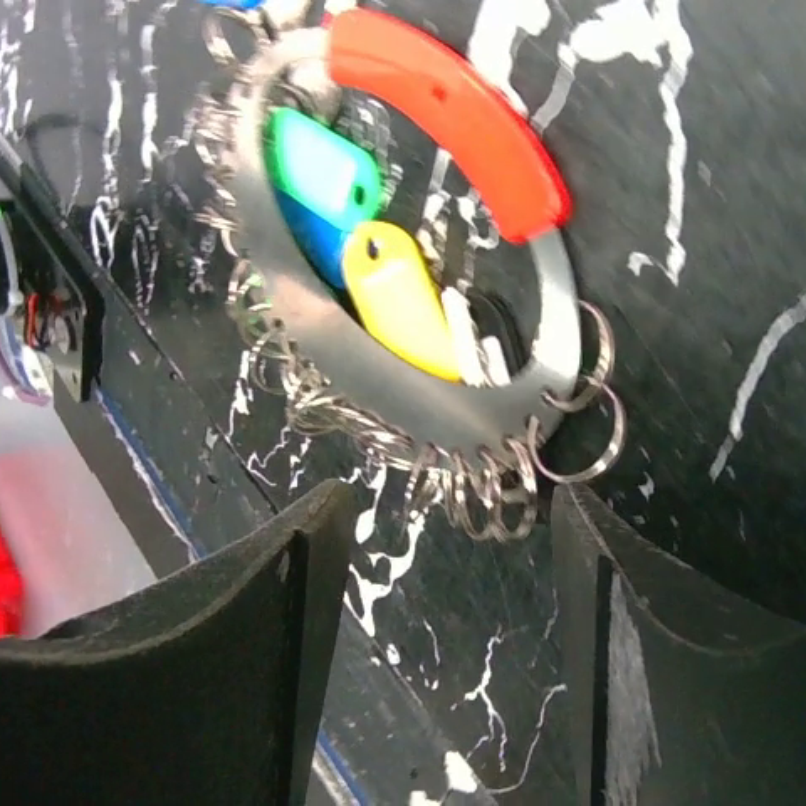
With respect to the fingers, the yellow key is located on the left.
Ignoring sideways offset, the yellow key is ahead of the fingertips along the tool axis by 5.8 centimetres.
